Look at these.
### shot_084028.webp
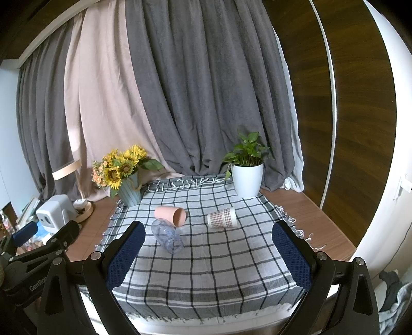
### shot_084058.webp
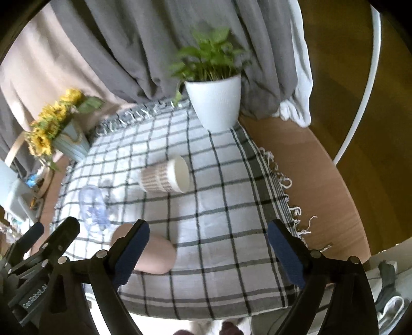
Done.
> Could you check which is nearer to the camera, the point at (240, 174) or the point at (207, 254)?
The point at (207, 254).
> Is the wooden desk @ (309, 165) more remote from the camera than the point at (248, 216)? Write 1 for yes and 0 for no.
1
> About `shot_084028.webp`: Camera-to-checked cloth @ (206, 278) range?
35 cm.
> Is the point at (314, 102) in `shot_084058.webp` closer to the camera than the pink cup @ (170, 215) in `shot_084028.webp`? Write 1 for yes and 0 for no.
1
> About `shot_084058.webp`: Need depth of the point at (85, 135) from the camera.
51 cm.
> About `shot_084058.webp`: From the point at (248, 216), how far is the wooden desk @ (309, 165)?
20 cm.
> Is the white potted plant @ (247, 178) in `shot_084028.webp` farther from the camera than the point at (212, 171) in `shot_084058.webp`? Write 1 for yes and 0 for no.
1
